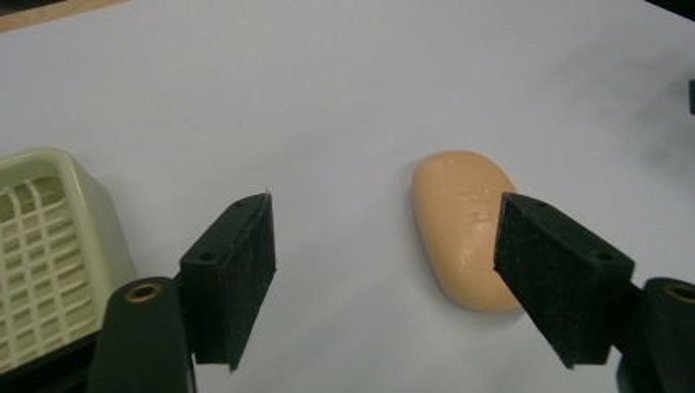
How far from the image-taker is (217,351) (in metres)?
0.07

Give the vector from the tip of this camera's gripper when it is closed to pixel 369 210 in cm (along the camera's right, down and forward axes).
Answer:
(0.3, 0.0, 8.9)

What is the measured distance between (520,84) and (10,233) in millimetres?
328

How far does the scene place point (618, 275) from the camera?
0.07 m

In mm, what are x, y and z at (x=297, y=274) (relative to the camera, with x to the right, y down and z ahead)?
(-25, 39, 178)

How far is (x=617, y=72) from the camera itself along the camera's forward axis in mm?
287

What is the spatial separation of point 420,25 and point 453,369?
10.93 inches

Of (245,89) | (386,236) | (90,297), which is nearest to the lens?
(90,297)

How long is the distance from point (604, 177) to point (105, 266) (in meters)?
0.28

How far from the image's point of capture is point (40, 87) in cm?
24.6

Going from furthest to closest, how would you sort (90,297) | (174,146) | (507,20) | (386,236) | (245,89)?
1. (507,20)
2. (245,89)
3. (174,146)
4. (386,236)
5. (90,297)

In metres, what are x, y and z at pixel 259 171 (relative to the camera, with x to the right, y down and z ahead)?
(-0.053, -0.015, 0.214)

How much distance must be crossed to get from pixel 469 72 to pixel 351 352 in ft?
0.74

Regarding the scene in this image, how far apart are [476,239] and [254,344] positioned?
0.367 feet

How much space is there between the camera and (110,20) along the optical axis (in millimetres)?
295

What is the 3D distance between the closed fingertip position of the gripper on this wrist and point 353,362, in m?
0.08

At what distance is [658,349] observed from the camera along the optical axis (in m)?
0.06

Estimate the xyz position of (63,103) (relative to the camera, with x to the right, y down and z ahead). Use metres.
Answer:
(-0.192, -0.063, 0.238)

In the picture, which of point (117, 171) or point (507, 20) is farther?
point (507, 20)

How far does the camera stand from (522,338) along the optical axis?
165mm

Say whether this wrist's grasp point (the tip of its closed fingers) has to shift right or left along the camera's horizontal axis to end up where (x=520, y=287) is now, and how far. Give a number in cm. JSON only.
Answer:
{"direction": "right", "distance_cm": 3.4}

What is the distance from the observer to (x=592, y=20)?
332 millimetres

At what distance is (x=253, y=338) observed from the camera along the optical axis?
160 mm

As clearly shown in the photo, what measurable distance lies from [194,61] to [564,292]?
0.28 metres

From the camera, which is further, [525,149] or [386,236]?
[525,149]

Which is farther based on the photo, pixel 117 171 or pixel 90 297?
pixel 117 171

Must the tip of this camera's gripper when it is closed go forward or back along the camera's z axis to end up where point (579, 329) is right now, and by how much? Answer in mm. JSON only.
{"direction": "back", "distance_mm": 44}
